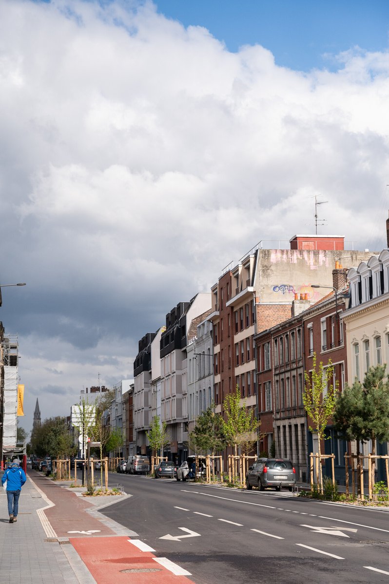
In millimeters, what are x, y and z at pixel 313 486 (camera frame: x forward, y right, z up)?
(36312, 5241, -8621)

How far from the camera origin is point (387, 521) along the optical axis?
77.2ft

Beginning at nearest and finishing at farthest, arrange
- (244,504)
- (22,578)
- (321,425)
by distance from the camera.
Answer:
(22,578) → (244,504) → (321,425)

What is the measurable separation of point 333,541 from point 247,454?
163 feet

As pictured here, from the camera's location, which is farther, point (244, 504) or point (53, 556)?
point (244, 504)

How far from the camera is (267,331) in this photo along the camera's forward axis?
6469cm

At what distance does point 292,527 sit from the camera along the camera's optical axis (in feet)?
70.4

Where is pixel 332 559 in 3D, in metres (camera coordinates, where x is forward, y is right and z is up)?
(14.93, 2.50, -4.87)

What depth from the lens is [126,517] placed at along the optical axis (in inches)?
1030

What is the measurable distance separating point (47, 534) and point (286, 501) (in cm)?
1559

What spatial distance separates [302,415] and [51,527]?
35.8m

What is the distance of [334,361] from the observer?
165 feet

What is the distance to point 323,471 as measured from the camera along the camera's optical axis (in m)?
51.8

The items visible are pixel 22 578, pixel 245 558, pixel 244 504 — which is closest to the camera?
pixel 22 578

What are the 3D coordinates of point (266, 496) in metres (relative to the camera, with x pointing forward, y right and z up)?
(38.78, 3.39, -9.64)

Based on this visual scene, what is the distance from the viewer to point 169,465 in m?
76.1

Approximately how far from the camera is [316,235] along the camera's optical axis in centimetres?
7100

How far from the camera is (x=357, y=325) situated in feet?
151

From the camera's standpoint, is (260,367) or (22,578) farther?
(260,367)

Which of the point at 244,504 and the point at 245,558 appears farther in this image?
the point at 244,504

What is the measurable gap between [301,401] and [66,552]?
42002 mm

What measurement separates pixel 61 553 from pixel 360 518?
39.0 feet

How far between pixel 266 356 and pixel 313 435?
11.8 metres
